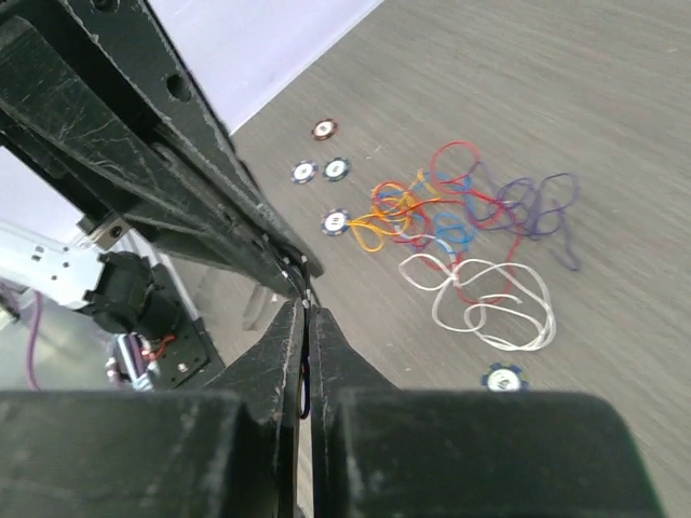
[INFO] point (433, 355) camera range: 19.2 inches
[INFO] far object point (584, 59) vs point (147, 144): point (584, 59)
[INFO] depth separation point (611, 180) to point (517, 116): 3.2 inches
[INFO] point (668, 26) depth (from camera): 22.0 inches
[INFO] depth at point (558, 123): 21.9 inches
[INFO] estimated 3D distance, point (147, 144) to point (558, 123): 20.6 inches
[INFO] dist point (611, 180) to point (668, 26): 8.6 inches
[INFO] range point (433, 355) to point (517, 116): 12.3 inches
